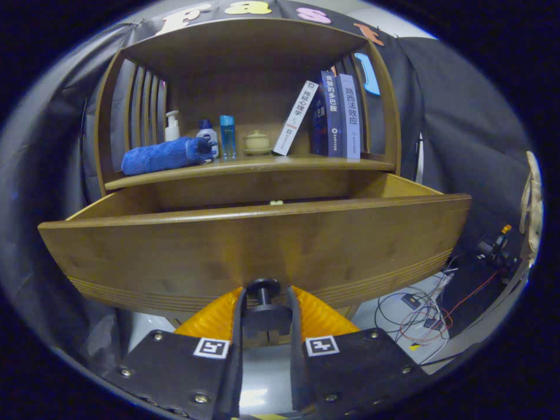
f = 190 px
Q1. Estimate the depth separation of the countertop seen at (252,168) relative to pixel (294,218).
A1. 142 mm

Q2. Has pixel (217,125) got more than 1000 mm of space between it and the camera?
A2. No

Q3. Of the two, pixel (425,179) and pixel (334,132), which is closest to the camera?
A3. Pixel (334,132)

